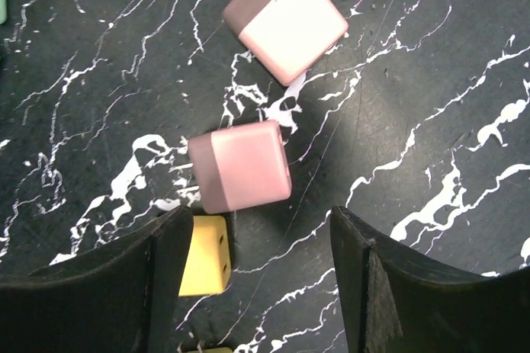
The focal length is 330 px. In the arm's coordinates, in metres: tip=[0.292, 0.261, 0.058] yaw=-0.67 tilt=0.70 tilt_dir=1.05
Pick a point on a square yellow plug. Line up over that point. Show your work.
Square yellow plug: pixel (207, 271)
Going straight down, the gripper lands at: (264, 202)
Offset right in the image ≈ -0.032 m
Offset up in the image ≈ -0.040 m
Image right, in the arm's axes = (cos(yaw), sin(yaw)) = (cos(-0.67), sin(-0.67)) = (0.784, -0.621)
Image up, in the arm's axes = (-sin(yaw), cos(yaw)) = (0.621, 0.784)
Move = offset right × image right + offset up × image up = -0.032 × (0.784, -0.621) + (-0.040) × (0.621, 0.784) = (-0.050, -0.011) m
Goal = tip + move = (0.292, 0.261) + (-0.050, -0.011) = (0.242, 0.250) m
Distance to move = √((-0.050)² + (-0.011)²) = 0.051 m
Lined up already (within 0.02 m)? 0.051 ≥ 0.02, so no
